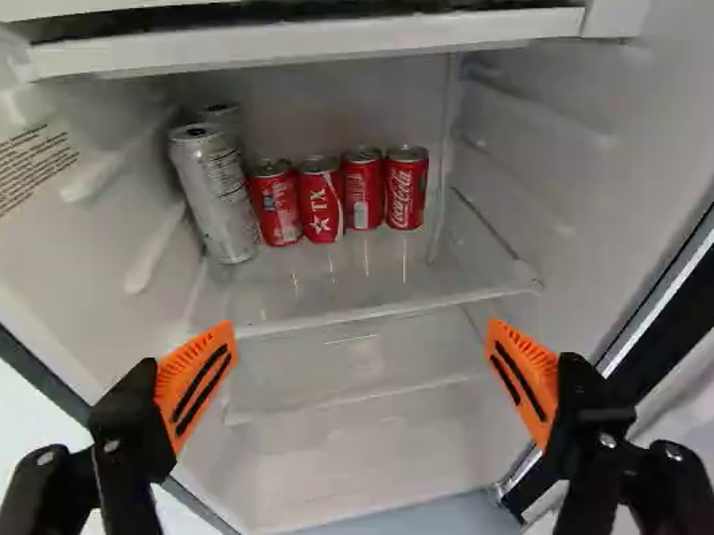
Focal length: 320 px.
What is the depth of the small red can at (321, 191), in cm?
40.8
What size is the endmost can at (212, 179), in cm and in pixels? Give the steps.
Actual size ≈ 16.2 cm
Edges: (195, 123), (237, 262)
Size in pixels = sqrt((237 - 195)^2 + (262 - 123)^2) = 145 px
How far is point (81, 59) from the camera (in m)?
0.174
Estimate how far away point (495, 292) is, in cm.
36.3
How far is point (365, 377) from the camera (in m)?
0.480
